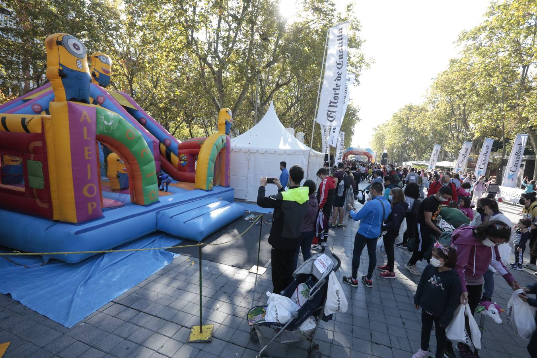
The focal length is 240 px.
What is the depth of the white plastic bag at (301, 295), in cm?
263.7
